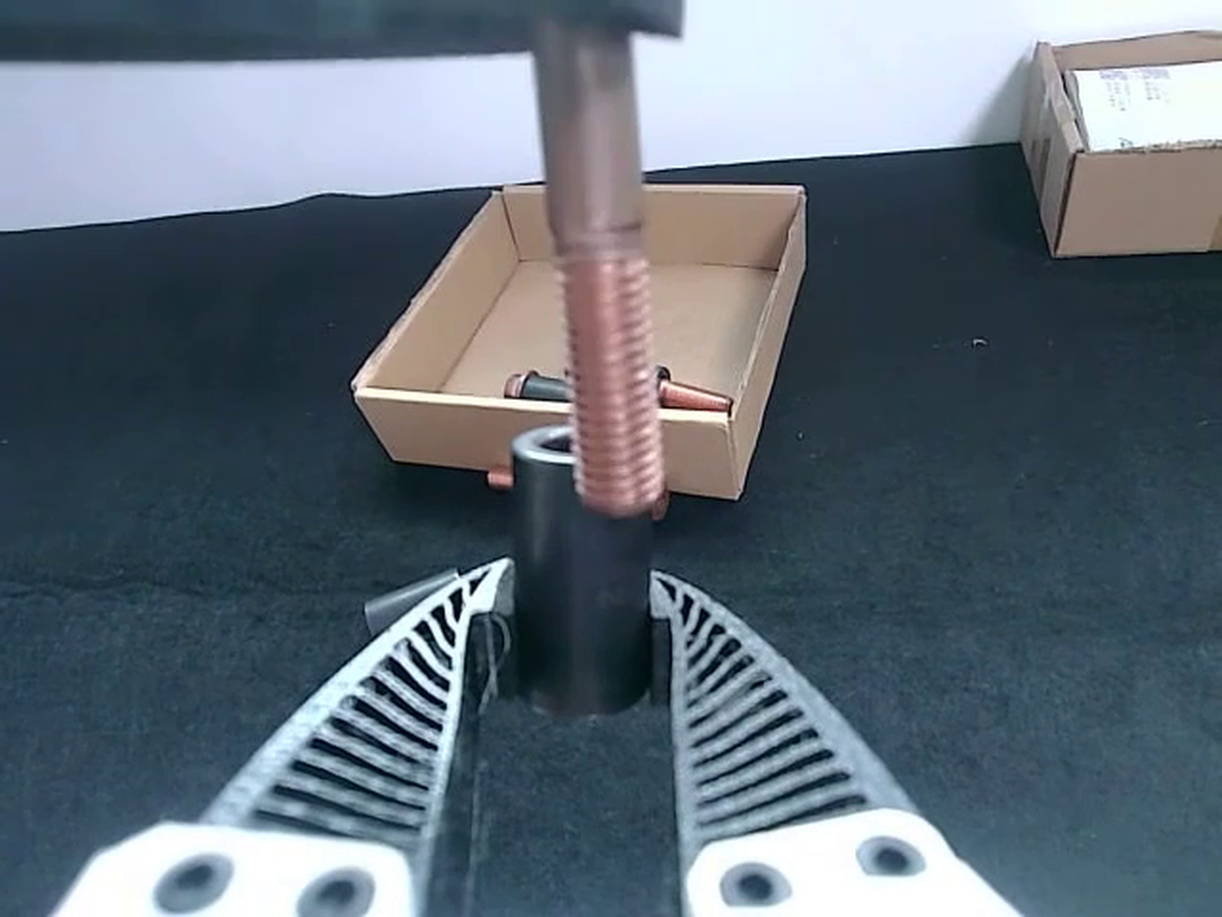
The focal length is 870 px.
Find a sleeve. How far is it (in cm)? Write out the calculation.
Position in the image: (579, 619)
Edges: (514, 570), (648, 575)
Size in pixels = sqrt((648 - 514)^2 + (575 - 570)^2) = 134 px
Real size ≈ 1.9 cm
Depth = focal length * real size / size in pixels = 870 * 1.9 / 134 = 12.3 cm
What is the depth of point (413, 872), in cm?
7.7
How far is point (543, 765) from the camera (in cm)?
26.2
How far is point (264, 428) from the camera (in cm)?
41.7
